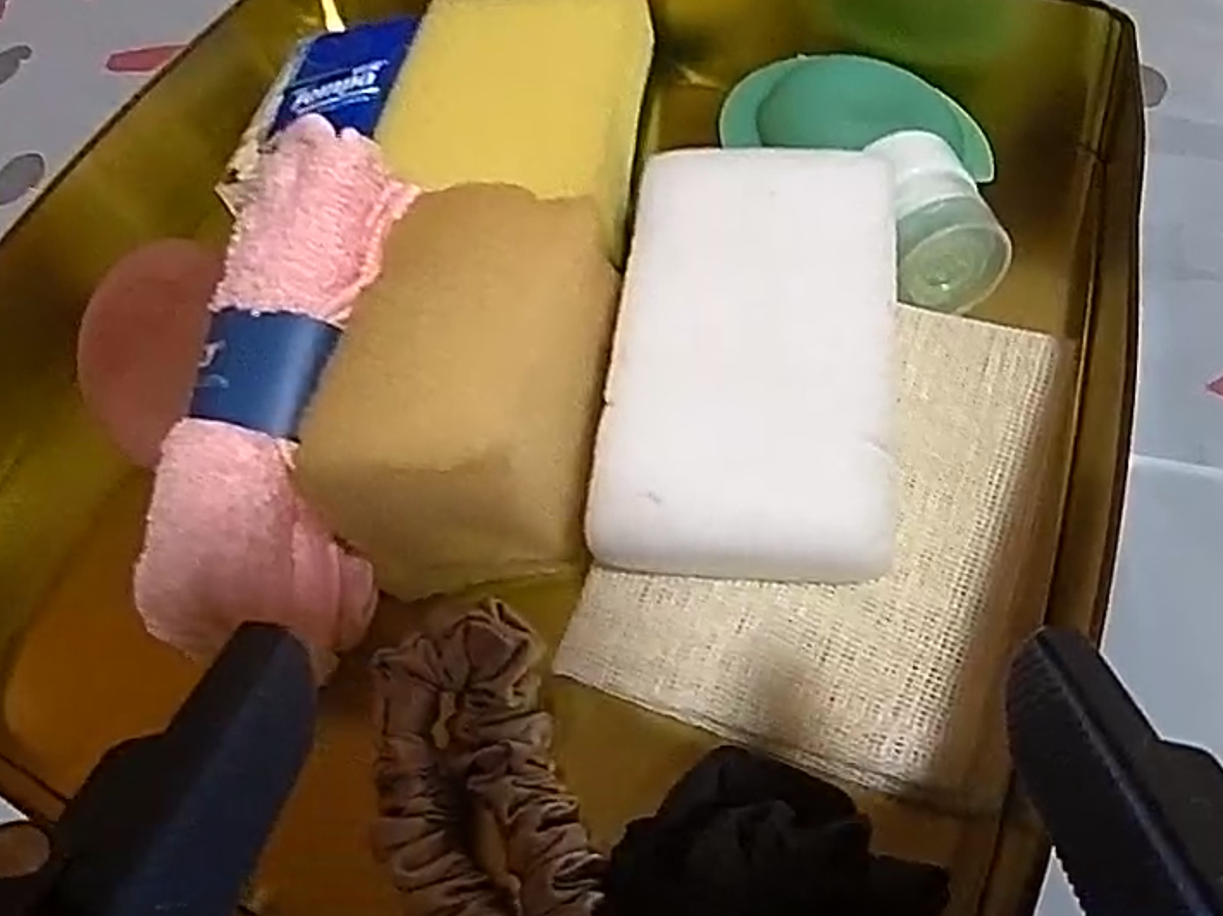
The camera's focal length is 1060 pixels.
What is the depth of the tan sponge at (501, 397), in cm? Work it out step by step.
Physical span ≈ 5.3 cm
Edge pixels: (325, 377), (598, 409)
Span in the image = sqrt((598 - 325)^2 + (409 - 377)^2) = 275 px
Distance from the camera = focal length * physical span / span in the image = 1060 * 5.3 / 275 = 20.4 cm
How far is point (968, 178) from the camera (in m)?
0.249
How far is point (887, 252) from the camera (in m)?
0.217
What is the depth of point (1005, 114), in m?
0.299
